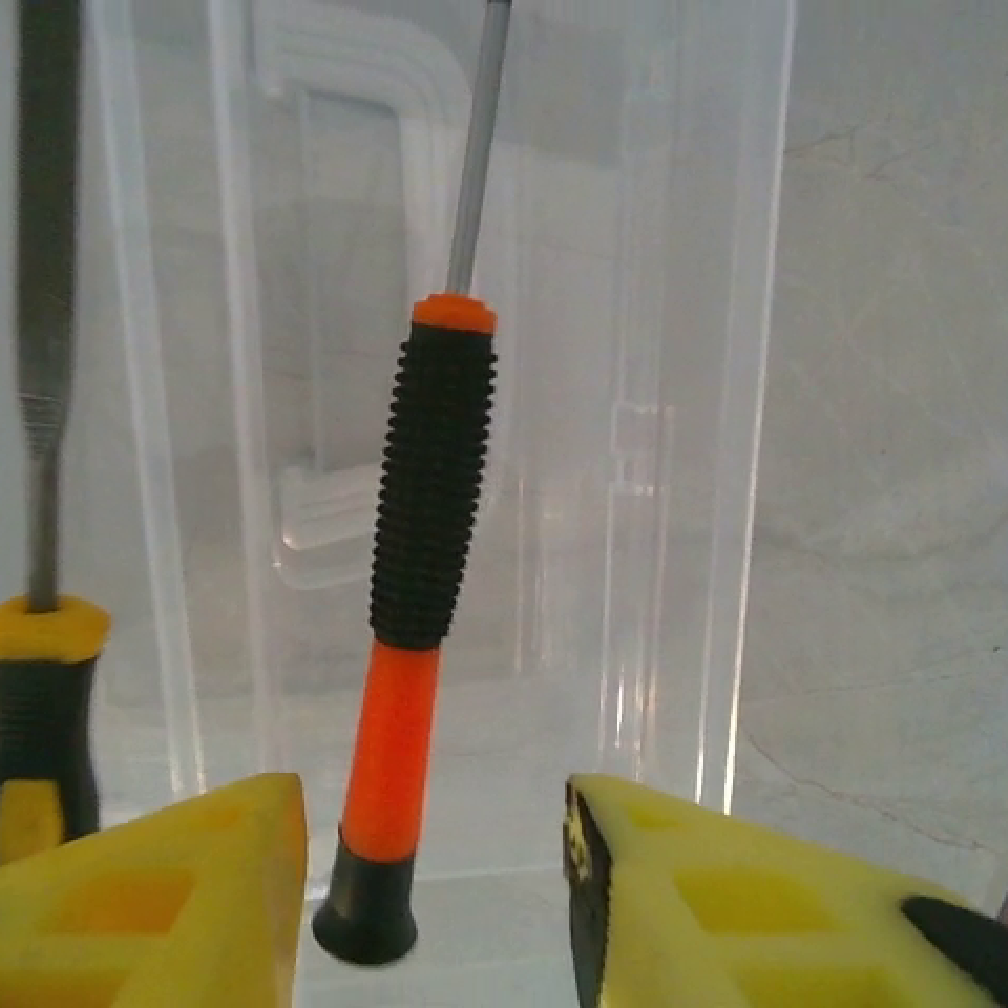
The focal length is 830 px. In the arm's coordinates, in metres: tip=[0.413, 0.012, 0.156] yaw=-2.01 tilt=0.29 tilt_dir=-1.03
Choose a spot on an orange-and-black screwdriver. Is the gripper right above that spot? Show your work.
Orange-and-black screwdriver: pixel (427, 526)
Going straight down, the gripper lands at: (406, 723)
Error right in the image ≈ 0.003 m
Error up in the image ≈ 0.028 m
Image right, in the arm's axes = (cos(yaw), sin(yaw)) = (cos(-2.01), sin(-2.01)) = (-0.425, -0.905)
Image up, in the arm's axes = (-sin(yaw), cos(yaw)) = (0.905, -0.425)
Move = error right × image right + error up × image up = 0.003 × (-0.425, -0.905) + 0.028 × (0.905, -0.425) = (0.024, -0.015) m
Target = tip + move = (0.413, 0.012) + (0.024, -0.015) = (0.437, -0.003) m
Distance to move = √(0.024² + (-0.015)²) = 0.028 m
Lined up (within 0.02 m)? 0.028 ≥ 0.02, so no
